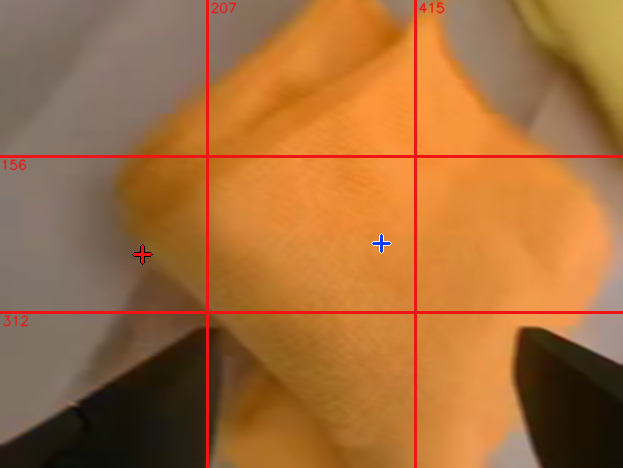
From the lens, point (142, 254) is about 15.3 cm away.
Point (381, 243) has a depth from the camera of 14.7 cm.
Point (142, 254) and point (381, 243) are 5.9 cm apart.
